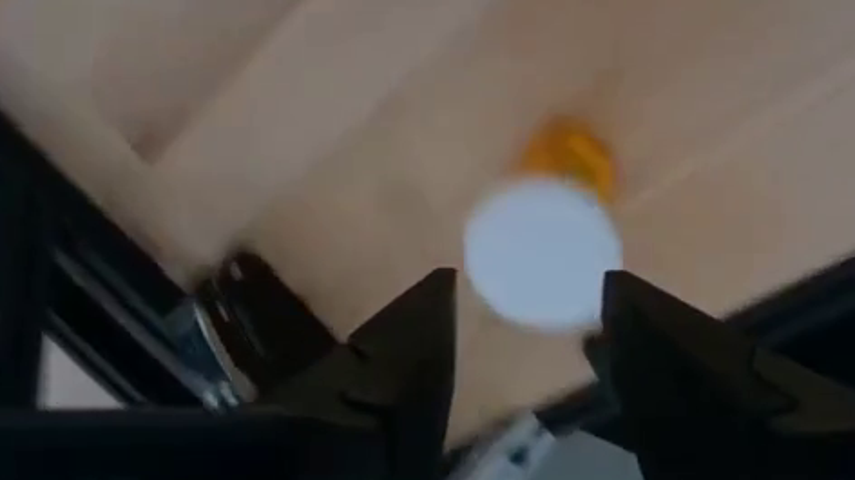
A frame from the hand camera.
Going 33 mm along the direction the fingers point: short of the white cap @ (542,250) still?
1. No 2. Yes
2.
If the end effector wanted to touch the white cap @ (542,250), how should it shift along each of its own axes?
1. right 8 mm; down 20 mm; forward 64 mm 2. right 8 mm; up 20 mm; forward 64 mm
1.
